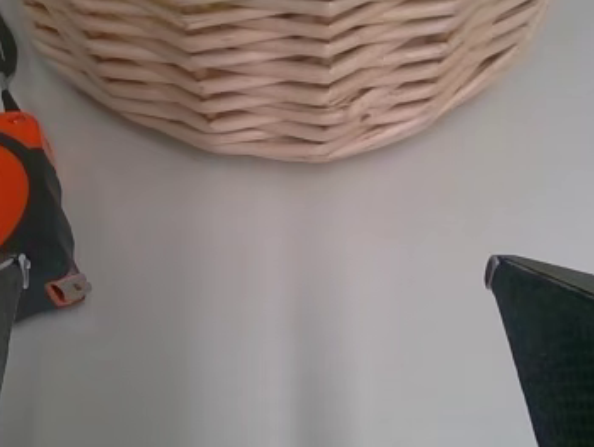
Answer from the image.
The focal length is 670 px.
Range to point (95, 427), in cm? I'd say 17.3 cm.
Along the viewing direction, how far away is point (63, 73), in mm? Point (63, 73) sits about 208 mm away.
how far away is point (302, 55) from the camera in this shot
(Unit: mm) Looks like 166 mm.
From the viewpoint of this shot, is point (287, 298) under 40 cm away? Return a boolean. true
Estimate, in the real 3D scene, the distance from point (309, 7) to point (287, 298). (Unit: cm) The distance is about 8.3 cm.
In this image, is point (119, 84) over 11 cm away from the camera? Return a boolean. true
